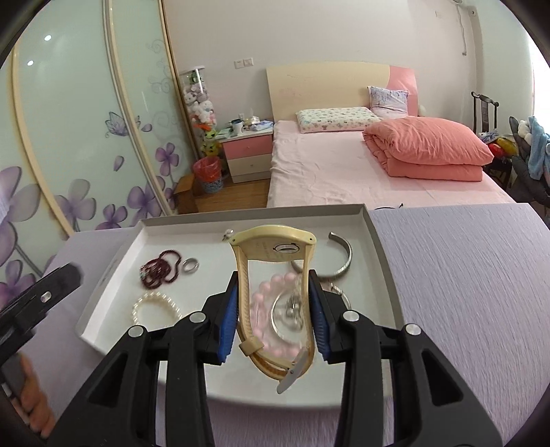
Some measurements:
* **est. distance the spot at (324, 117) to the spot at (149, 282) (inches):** 64.0
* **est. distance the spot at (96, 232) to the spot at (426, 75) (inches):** 107.9
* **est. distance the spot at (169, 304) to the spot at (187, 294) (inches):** 1.0
